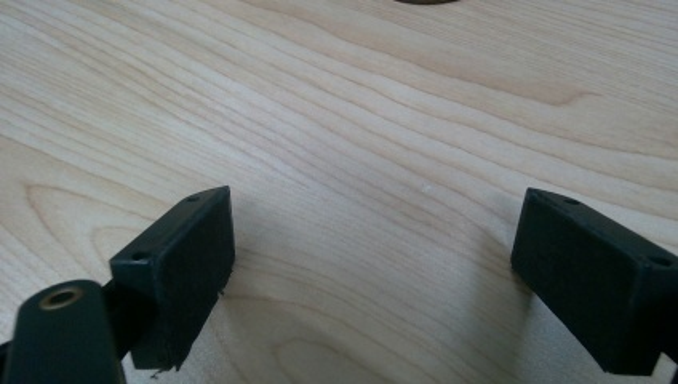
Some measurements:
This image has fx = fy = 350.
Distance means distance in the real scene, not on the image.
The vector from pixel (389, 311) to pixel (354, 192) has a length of 37 mm.
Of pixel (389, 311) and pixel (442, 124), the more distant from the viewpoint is pixel (442, 124).
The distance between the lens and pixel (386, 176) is 114 mm.
